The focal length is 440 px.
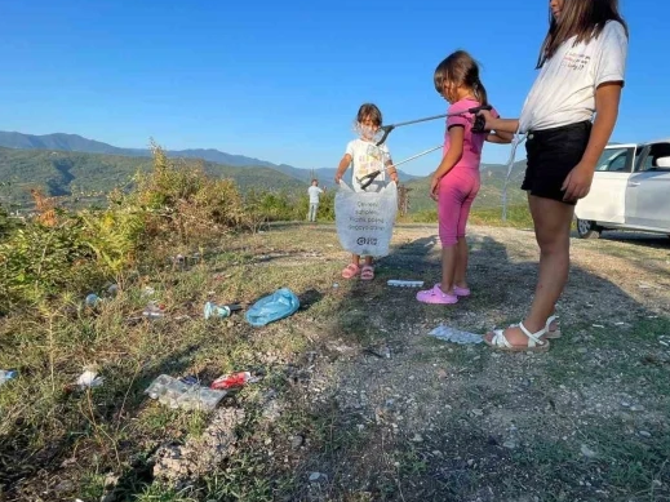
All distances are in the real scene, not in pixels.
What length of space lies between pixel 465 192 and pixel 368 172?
3.17ft

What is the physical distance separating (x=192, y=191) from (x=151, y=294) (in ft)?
13.6

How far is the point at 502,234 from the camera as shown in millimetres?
7051

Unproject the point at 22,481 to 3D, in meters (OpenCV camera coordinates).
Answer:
(-0.99, 0.74, 1.51)

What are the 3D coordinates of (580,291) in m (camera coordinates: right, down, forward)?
(1.96, 0.32, 3.36)

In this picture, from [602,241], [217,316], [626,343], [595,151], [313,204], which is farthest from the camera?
[313,204]

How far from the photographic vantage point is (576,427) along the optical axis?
5.38 feet

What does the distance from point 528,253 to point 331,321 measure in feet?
10.7

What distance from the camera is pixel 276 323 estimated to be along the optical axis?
283 cm

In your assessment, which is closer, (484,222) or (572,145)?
(572,145)

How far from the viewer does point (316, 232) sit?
6.98 meters

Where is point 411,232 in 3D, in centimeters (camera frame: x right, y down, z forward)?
(124, -29, 703)

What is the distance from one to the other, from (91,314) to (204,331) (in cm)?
78

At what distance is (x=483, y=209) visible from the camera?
17.4 meters

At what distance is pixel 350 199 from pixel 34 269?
2.26m

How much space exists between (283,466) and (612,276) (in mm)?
3615

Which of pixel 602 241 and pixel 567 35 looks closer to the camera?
pixel 567 35

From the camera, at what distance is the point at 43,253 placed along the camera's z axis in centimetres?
311

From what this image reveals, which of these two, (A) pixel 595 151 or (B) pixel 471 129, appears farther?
(B) pixel 471 129

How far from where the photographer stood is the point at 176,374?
217 centimetres

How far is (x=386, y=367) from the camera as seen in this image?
7.24ft

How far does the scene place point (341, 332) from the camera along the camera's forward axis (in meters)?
2.65

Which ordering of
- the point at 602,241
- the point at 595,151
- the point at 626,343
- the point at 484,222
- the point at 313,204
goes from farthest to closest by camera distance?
the point at 313,204 > the point at 484,222 > the point at 602,241 > the point at 626,343 > the point at 595,151
